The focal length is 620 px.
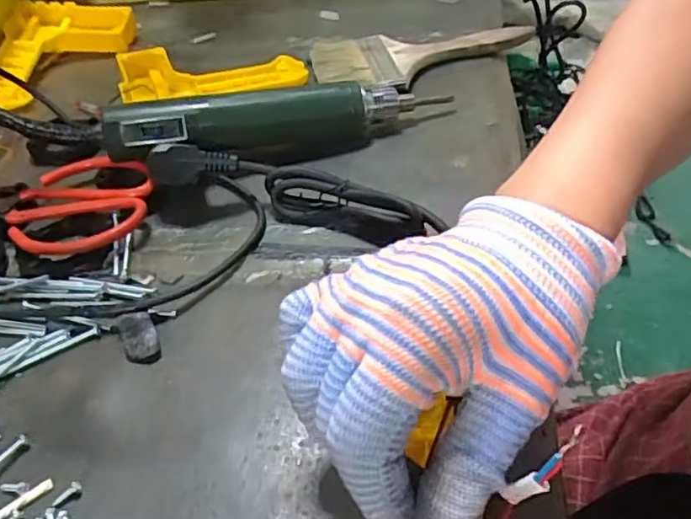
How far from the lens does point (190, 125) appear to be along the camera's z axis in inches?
16.64

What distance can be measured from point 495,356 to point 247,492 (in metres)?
0.145

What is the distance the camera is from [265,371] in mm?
321

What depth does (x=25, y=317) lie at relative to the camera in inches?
14.36

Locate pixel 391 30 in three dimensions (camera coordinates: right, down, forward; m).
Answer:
(0.043, -0.210, 0.572)

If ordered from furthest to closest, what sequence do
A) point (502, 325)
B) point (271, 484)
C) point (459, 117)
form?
1. point (459, 117)
2. point (271, 484)
3. point (502, 325)

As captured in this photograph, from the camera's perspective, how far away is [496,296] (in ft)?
0.619

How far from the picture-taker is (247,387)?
1.039 feet

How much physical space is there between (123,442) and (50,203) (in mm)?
207

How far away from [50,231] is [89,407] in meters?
0.150

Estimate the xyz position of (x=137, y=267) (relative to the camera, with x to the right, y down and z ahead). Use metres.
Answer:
(-0.129, 0.005, 0.384)

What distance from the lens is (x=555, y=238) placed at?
8.00 inches

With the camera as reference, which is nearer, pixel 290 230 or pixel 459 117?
pixel 290 230

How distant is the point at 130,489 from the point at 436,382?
6.94 inches

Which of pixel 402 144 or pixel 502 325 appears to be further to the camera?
pixel 402 144

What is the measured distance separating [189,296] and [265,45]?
0.334 m

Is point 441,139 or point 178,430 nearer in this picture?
point 178,430

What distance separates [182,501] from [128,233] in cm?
18.9

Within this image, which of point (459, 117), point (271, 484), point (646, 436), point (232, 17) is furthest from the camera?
point (232, 17)

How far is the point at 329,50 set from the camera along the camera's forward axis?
54.1 cm

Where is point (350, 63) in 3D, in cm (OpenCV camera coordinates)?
(0.4, -16.5, 52.3)

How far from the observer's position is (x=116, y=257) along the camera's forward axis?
1.289 ft

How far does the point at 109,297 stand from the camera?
369 mm
